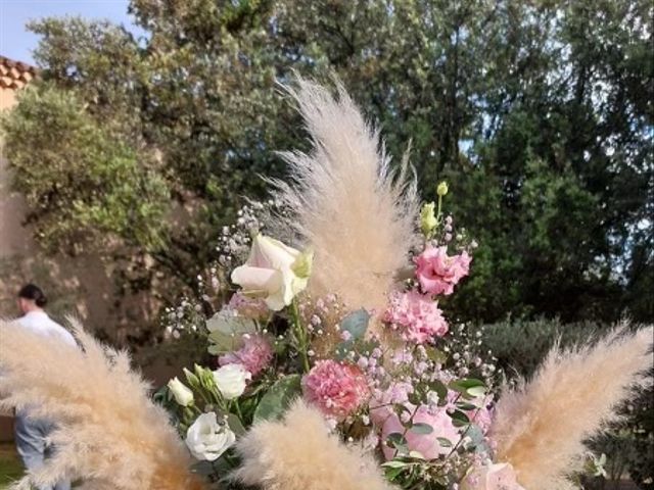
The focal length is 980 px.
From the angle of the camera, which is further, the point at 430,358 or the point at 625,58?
the point at 625,58

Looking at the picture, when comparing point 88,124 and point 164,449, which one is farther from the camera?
point 88,124

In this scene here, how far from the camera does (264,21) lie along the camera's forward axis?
1050 cm

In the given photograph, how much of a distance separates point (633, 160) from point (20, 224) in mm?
6647

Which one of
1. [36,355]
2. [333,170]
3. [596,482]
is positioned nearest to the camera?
[36,355]

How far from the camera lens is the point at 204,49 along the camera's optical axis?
1053cm

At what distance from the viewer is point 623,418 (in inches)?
57.3

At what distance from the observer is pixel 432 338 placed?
1479 mm

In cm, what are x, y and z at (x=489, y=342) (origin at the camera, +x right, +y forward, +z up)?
(101, 607, -61)

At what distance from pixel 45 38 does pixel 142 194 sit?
83.0 inches

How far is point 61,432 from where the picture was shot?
120cm

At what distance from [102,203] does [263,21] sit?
2.59 meters

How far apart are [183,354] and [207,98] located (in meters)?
2.67

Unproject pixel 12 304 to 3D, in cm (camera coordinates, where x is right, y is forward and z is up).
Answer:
(-337, 1049, -64)

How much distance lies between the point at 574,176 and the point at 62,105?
5130 mm

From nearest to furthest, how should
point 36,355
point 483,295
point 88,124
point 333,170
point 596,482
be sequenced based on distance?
point 36,355 < point 333,170 < point 596,482 < point 483,295 < point 88,124

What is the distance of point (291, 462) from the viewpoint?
1.10 meters

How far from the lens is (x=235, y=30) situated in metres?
10.8

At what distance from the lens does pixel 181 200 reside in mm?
10945

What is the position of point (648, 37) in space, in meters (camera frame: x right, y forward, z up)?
(2.77, 8.44, 1.79)

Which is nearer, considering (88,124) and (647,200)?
(647,200)

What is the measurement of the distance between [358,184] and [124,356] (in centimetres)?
40

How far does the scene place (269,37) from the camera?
10.0m
